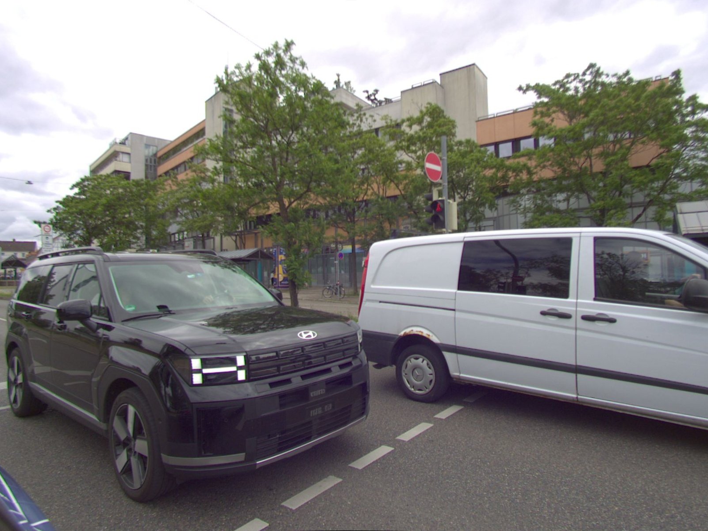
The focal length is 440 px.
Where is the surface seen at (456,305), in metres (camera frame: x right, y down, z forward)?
(1.09, 0.41, 4.65)

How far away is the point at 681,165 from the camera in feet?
78.5

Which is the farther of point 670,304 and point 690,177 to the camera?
point 690,177

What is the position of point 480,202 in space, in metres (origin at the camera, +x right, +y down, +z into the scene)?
(7.77, -3.78, 26.99)

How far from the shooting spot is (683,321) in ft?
11.5

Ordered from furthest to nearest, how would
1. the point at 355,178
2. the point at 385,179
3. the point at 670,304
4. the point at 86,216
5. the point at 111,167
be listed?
the point at 111,167, the point at 86,216, the point at 385,179, the point at 355,178, the point at 670,304

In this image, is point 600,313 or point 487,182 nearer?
point 600,313

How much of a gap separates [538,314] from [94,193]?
2149 inches

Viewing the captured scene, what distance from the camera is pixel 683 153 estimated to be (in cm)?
2248

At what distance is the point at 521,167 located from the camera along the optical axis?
26180mm

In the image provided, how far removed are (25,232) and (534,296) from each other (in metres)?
27.3

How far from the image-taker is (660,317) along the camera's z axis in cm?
359

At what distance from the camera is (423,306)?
4.91 metres

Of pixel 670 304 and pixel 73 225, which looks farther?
pixel 73 225

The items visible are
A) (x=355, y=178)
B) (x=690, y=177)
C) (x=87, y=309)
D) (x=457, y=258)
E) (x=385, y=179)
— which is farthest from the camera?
(x=385, y=179)

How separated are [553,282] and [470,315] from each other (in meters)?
1.28

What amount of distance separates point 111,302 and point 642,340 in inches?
232

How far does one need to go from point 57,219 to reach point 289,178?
1827 inches

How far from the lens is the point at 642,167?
87.7ft

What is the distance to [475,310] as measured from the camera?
454 cm

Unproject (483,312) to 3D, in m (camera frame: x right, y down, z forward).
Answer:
(1.32, 0.46, 4.49)

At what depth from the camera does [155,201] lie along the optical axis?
1833 inches

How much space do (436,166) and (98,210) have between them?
157ft
